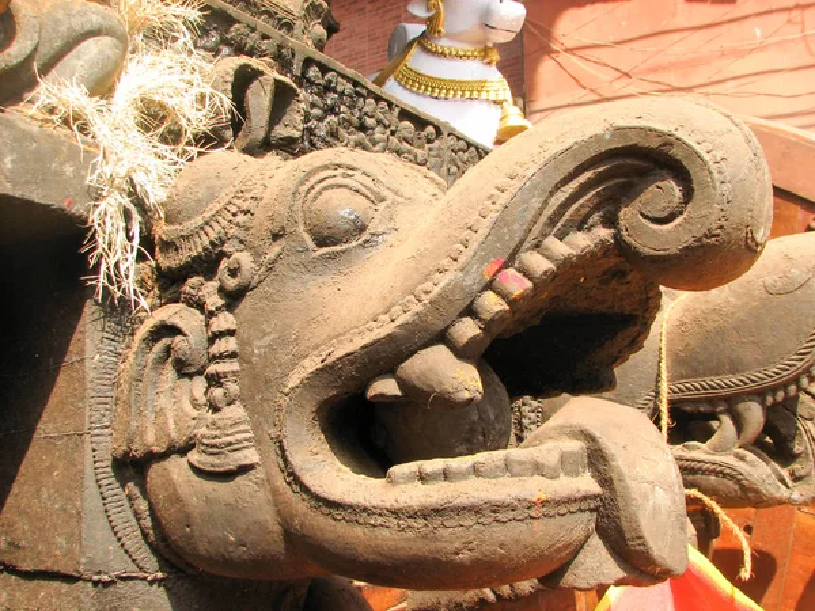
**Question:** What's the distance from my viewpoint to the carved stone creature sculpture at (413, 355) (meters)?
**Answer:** 1.296

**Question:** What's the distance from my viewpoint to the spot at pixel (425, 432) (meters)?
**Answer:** 1.389

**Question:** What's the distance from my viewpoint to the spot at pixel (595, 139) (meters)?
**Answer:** 1.267

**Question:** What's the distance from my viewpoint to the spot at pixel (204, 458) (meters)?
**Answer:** 1.378

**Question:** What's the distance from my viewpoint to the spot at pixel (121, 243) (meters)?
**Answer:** 1.455

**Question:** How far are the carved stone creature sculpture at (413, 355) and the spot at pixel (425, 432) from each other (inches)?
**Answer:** 5.1

